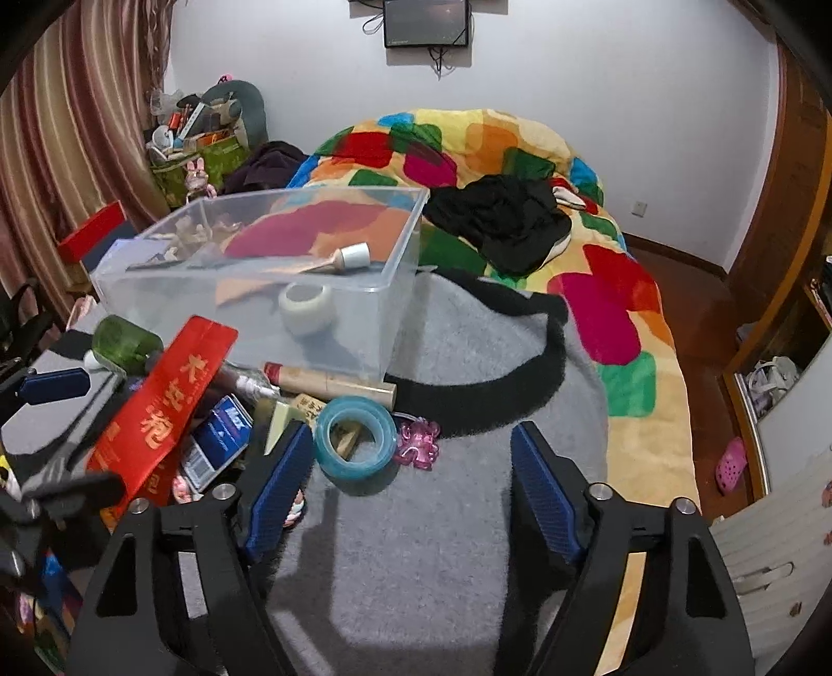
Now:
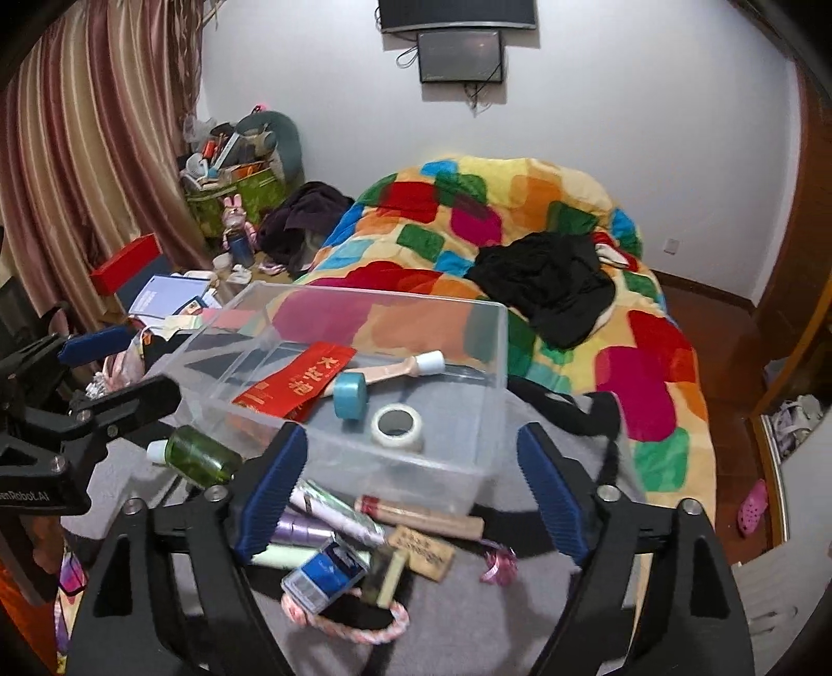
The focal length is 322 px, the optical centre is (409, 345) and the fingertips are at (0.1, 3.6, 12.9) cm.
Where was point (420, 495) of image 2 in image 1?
[330, 366]
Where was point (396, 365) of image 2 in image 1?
[322, 259]
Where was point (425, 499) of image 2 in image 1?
[334, 369]
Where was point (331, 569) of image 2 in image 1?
[221, 434]
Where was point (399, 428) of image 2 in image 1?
[308, 297]
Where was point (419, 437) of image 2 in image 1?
[327, 302]
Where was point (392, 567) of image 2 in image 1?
[276, 417]
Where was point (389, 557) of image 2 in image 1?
[273, 408]
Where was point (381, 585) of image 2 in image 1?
[264, 444]
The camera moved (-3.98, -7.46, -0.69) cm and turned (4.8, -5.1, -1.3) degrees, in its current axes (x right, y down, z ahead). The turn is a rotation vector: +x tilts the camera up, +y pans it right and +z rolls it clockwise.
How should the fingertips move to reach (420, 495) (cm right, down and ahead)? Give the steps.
Match in image 1: (330, 366)
Lens distortion: too large to triangulate
Depth ≈ 17.9 cm
Right of the camera ≈ 0.7 cm
Down from the camera ≈ 9.1 cm
Offset = (right, down, depth) - fingertips = (0.7, 9.1, 17.9) - (0.1, 3.6, 12.9) = (0.6, 5.5, 5.0) cm
If I closed now, would that point be between the fingertips? no
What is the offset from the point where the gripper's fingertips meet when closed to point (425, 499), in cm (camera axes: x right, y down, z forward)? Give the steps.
Match in image 1: (334, 369)
Lens distortion: too large to triangulate
Depth ≈ 18.2 cm
Right of the camera ≈ 1.0 cm
Down from the camera ≈ 9.5 cm
Offset = (right, down, depth) - fingertips = (1.0, 9.5, 18.2) - (0.1, 3.6, 12.9) = (0.9, 5.9, 5.3) cm
If I closed now, would that point be between the fingertips? no
